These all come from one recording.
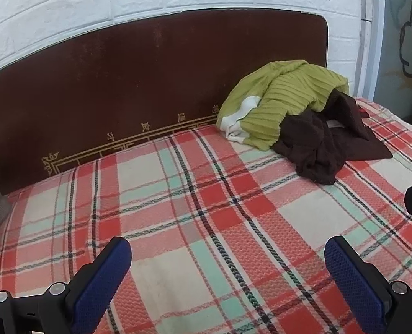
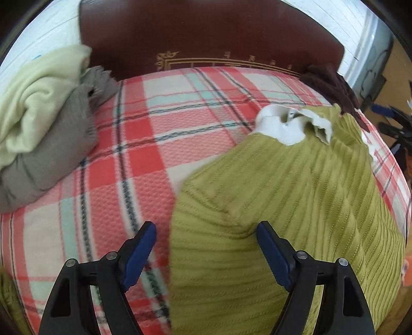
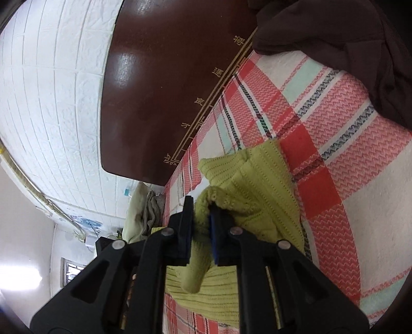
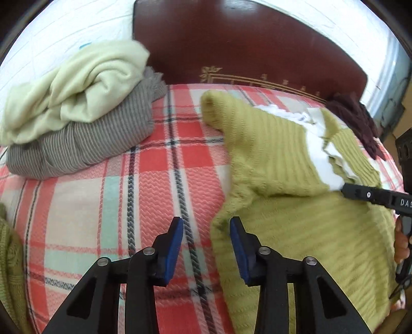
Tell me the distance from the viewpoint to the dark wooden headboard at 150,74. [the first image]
Roughly 399 millimeters from the viewpoint.
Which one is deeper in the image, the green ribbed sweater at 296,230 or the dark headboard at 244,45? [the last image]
Probably the dark headboard.
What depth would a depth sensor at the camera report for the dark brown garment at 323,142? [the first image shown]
337 millimeters.
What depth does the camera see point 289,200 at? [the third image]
The depth is 111 millimeters.
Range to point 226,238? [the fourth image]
It's 116 millimeters away.
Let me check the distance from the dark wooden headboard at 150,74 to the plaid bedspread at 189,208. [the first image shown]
My estimate is 253 millimeters.
